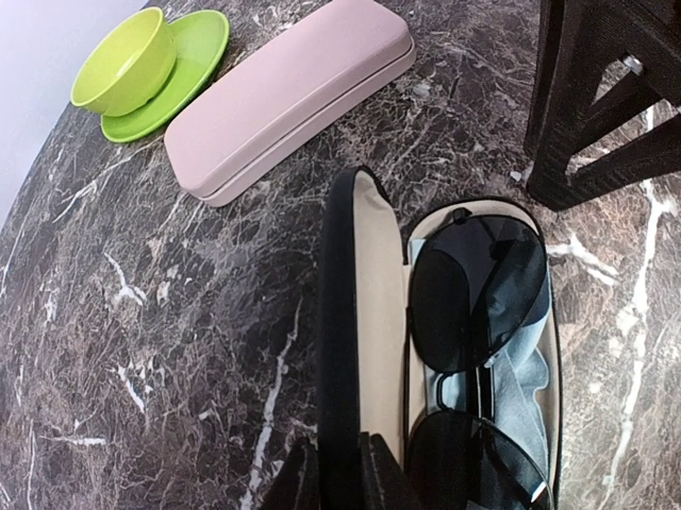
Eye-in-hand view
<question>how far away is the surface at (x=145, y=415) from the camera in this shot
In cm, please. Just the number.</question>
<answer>19.7</answer>
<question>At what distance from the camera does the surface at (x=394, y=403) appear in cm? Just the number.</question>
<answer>12.1</answer>
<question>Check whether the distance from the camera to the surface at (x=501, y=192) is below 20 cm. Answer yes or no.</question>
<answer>Yes.</answer>
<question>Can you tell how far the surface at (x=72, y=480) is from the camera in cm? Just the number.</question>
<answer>20.7</answer>
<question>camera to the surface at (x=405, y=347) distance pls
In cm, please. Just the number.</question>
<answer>13.5</answer>
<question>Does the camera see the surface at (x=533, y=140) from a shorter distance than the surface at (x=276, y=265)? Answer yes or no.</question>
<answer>Yes.</answer>
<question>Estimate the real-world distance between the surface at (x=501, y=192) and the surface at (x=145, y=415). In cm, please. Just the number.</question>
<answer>24.4</answer>
